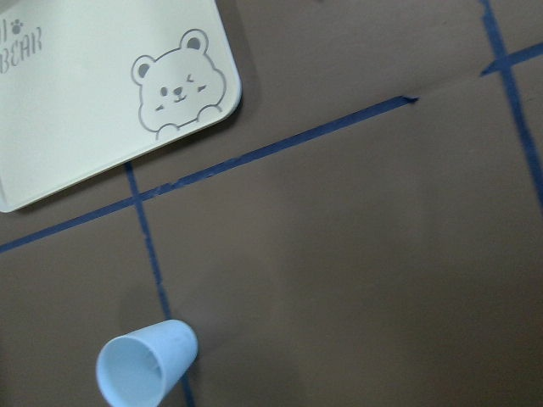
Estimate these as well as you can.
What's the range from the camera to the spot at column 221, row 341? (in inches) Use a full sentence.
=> The depth of the spot at column 221, row 341 is 16.9 inches.
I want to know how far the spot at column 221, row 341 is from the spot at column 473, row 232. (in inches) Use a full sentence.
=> The spot at column 473, row 232 lies at a distance from the spot at column 221, row 341 of about 11.0 inches.
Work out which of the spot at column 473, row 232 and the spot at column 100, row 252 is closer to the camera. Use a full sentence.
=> Checking the spot at column 473, row 232 against the spot at column 100, row 252, the one with less depth is the spot at column 473, row 232.
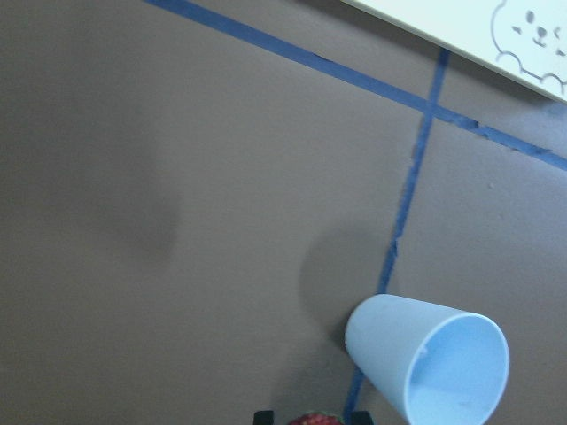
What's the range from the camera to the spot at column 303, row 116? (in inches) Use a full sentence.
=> The depth of the spot at column 303, row 116 is 10.7 inches.
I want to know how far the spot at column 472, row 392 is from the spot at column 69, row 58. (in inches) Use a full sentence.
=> The spot at column 69, row 58 lies at a distance from the spot at column 472, row 392 of about 11.9 inches.
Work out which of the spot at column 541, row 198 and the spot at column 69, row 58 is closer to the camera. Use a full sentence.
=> Checking the spot at column 541, row 198 against the spot at column 69, row 58, the one with less depth is the spot at column 69, row 58.
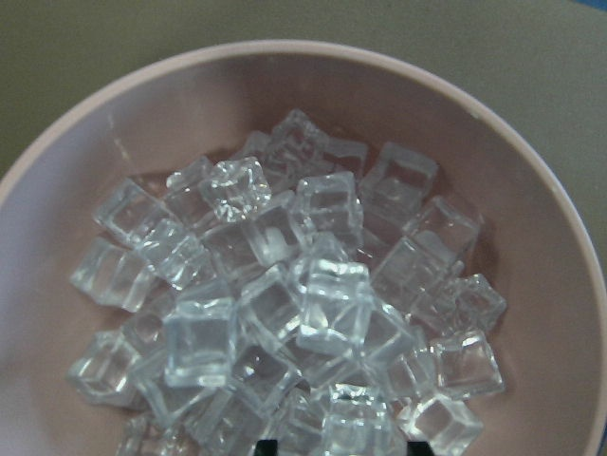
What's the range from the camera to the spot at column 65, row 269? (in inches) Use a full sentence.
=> The depth of the spot at column 65, row 269 is 6.6 inches.
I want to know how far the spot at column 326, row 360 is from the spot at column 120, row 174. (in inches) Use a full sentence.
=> The spot at column 120, row 174 lies at a distance from the spot at column 326, row 360 of about 4.1 inches.
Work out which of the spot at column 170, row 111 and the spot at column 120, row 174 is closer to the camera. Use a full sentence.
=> Checking the spot at column 170, row 111 against the spot at column 120, row 174, the one with less depth is the spot at column 170, row 111.
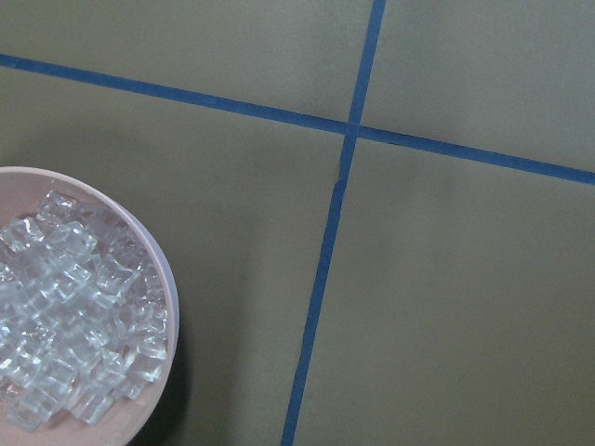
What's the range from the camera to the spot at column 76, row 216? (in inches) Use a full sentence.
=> The depth of the spot at column 76, row 216 is 12.5 inches.
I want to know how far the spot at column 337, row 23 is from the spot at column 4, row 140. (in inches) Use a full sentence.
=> The spot at column 4, row 140 lies at a distance from the spot at column 337, row 23 of about 11.7 inches.
